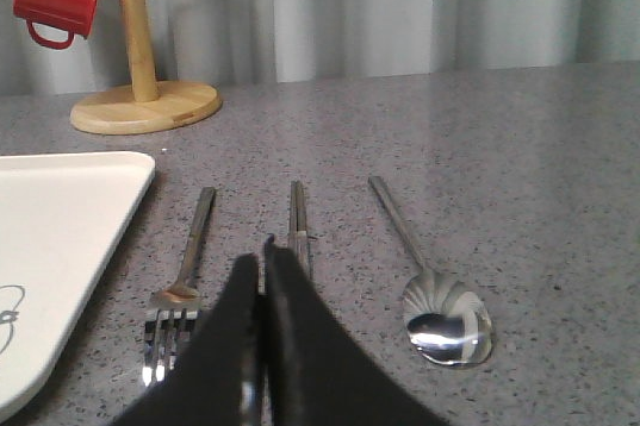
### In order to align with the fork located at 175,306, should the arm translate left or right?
It's left for the fork located at 175,306.

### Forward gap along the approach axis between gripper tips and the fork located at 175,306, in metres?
Close to 0.118 m.

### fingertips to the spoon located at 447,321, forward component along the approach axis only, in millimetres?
It's 112 mm.

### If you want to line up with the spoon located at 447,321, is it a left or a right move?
My answer: right.

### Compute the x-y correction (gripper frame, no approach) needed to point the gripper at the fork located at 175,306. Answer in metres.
To line the gripper up with the fork located at 175,306 in its own frame, it should move 0.039 m to the left and 0.091 m down.

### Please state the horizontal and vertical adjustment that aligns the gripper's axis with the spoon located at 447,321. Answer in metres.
Shift 0.079 m to the right and 0.093 m down.

